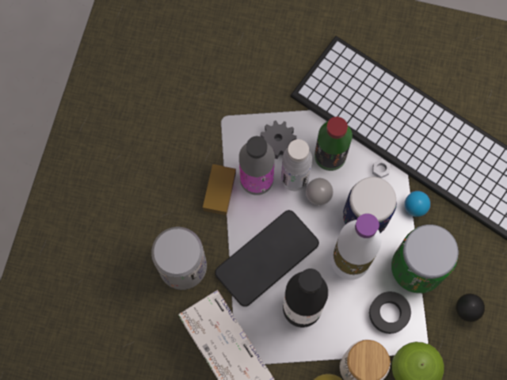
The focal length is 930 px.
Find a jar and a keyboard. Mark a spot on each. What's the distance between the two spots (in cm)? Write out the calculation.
Jar: pixel (371, 201), depth ≈ 135.5 cm
Keyboard: pixel (410, 131), depth ≈ 147.7 cm
Gap in the image plane ≈ 13.5 cm
Depth gap = 147.7 - 135.5 = 12.2 cm
Total distance = √(gap in the image plane² + depth gap²) = √(13.5² + 12.2²) = 18.2 cm
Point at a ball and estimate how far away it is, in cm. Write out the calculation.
Pixel: (319, 191)
Edges: (306, 191), (333, 191)
Size in the image = 333 - 306 = 27 px
Real size ≈ 4.1 cm
Distance from the camera = focal length · real size / size in the image = 930 · 4.1 / 27 = 141.2 cm
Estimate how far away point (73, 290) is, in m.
1.43
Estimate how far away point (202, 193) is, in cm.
146.7
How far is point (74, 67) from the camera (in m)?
1.53
